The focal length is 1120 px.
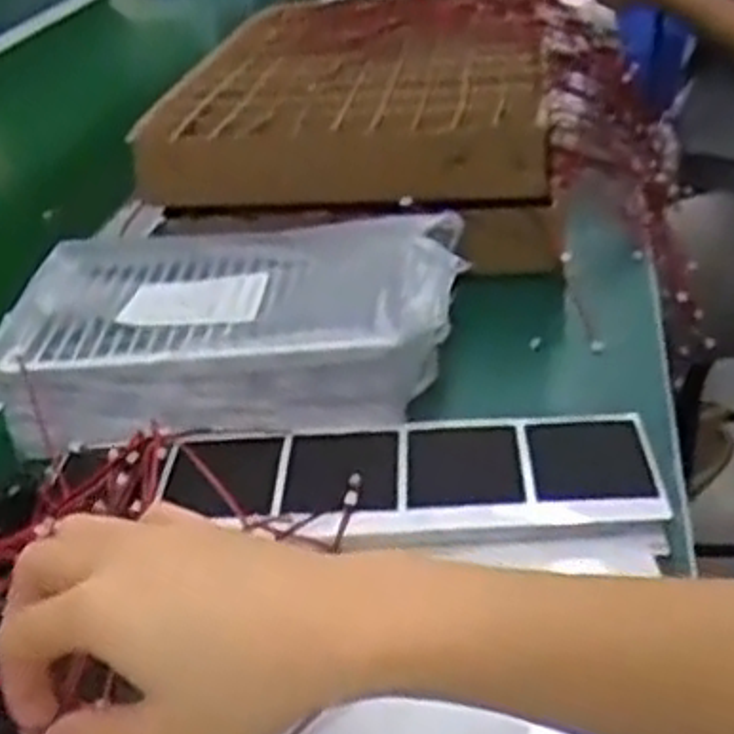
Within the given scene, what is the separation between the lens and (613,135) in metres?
0.825

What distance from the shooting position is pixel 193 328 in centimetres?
53.8

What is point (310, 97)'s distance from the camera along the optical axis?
0.733 metres

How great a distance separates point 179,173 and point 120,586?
401mm

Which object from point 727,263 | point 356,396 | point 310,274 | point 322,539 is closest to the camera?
point 322,539

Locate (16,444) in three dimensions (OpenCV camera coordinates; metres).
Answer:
(-0.169, 0.037, 0.534)

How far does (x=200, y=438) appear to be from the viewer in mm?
523

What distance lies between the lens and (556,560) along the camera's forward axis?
45.3cm

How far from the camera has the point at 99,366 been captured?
1.687 feet

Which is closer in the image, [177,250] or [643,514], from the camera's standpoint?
[643,514]

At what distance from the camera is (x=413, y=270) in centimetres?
52.6

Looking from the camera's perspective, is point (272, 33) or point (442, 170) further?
point (272, 33)

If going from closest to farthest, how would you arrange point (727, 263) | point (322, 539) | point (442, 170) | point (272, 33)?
1. point (322, 539)
2. point (442, 170)
3. point (272, 33)
4. point (727, 263)

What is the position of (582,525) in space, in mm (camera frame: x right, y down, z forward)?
(87, 64, 454)

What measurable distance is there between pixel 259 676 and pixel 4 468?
0.279m

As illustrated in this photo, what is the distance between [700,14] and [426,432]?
2.279 ft

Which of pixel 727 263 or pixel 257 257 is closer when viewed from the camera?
pixel 257 257

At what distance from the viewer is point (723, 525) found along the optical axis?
1.735 meters

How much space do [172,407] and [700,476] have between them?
974mm

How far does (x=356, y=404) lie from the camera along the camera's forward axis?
20.32 inches

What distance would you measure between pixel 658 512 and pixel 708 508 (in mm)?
1340

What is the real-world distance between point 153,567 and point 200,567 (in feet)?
0.045

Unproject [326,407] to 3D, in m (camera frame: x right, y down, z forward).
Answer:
(-0.019, 0.019, 0.518)
